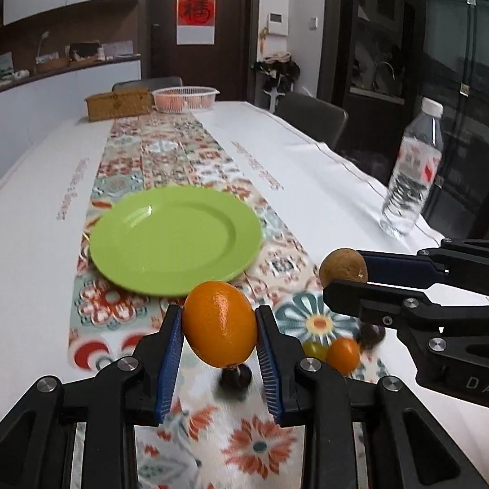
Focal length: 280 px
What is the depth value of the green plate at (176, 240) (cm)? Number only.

34.8

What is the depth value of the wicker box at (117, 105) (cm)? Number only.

89.2

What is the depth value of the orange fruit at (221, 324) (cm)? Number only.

10.2

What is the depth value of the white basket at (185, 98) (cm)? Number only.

91.8

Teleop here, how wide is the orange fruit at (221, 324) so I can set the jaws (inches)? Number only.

1.2

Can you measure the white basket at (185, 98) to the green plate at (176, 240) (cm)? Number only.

78.1

